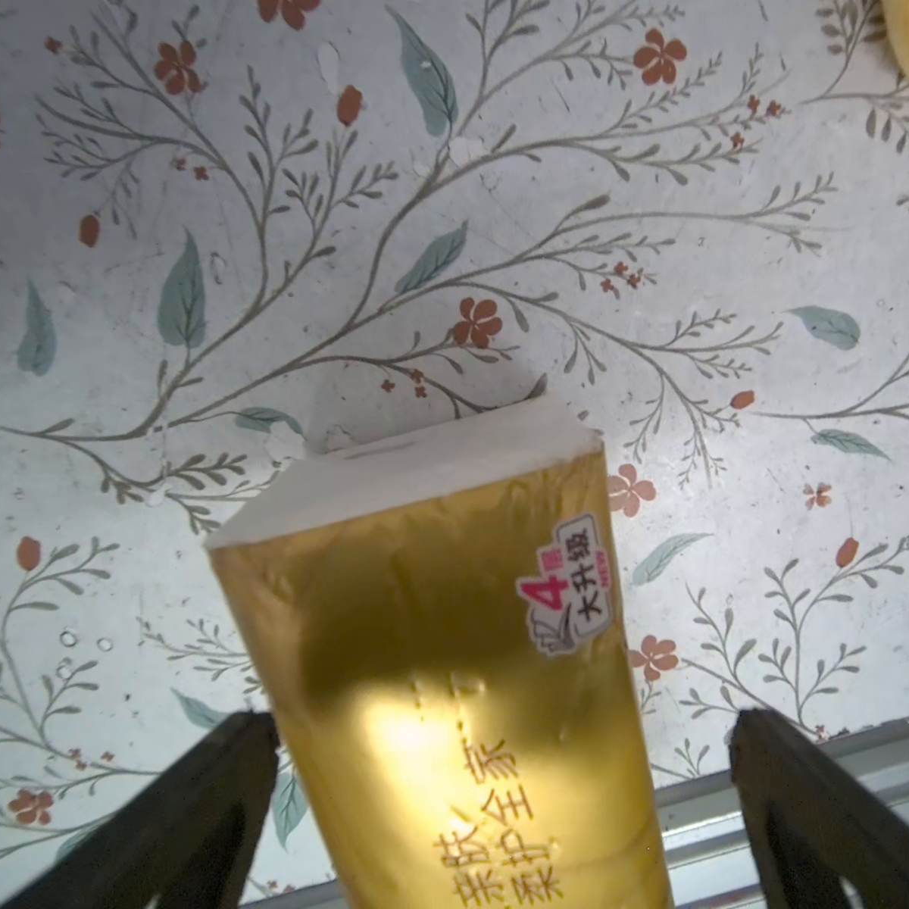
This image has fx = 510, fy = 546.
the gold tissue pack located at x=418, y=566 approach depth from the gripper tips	0.015 metres
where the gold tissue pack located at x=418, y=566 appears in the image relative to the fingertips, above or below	above
